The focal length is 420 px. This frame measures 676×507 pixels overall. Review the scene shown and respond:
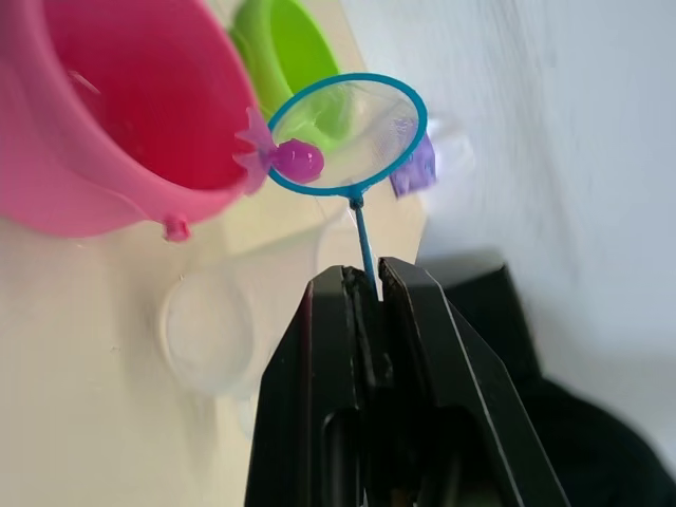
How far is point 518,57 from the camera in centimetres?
69.3

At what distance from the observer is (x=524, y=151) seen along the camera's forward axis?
30.28 inches

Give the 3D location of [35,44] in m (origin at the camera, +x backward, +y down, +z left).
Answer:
(-0.125, -0.063, 0.093)

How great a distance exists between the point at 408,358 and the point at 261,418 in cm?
2.4

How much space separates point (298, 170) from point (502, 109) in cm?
68.6

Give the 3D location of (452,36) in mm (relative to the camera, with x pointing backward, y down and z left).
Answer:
(-704, -369, -197)

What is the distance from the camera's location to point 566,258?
2.792 ft

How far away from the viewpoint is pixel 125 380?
0.225m

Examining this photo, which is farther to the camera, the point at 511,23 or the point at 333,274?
the point at 511,23

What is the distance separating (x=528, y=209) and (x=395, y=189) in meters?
0.309

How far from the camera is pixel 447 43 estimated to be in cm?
71.3

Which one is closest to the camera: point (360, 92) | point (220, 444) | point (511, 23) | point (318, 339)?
point (318, 339)

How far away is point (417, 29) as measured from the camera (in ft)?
2.347

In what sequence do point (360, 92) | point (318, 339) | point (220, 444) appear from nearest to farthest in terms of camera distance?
point (318, 339)
point (360, 92)
point (220, 444)

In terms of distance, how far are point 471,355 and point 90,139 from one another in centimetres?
13.9

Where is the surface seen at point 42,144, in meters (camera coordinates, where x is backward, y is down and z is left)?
(-0.142, -0.037, 0.103)

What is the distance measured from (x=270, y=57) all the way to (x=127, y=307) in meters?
0.184

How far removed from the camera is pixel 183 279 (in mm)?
270

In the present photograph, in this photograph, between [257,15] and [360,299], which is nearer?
[360,299]

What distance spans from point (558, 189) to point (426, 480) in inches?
33.22

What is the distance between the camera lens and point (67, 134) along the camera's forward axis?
0.446 ft

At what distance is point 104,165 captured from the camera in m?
0.144
